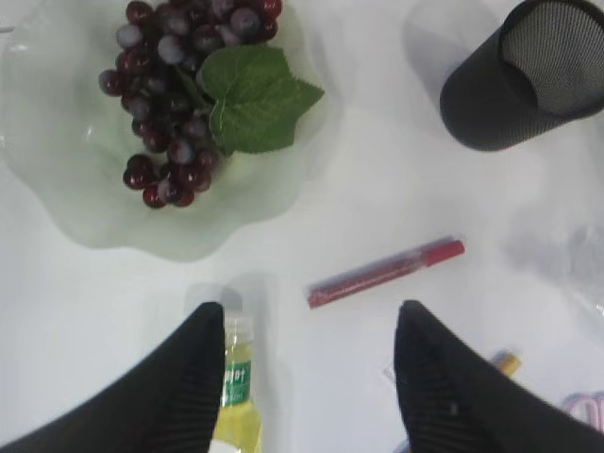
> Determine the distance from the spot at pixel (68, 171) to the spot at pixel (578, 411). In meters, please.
0.434 meters
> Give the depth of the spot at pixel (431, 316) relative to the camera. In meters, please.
0.108 meters
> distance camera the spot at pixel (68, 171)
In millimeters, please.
333 millimeters
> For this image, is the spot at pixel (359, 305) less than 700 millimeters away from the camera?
Yes
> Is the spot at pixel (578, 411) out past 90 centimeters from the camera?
No
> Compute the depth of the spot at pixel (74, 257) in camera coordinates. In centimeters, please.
35.5 centimeters
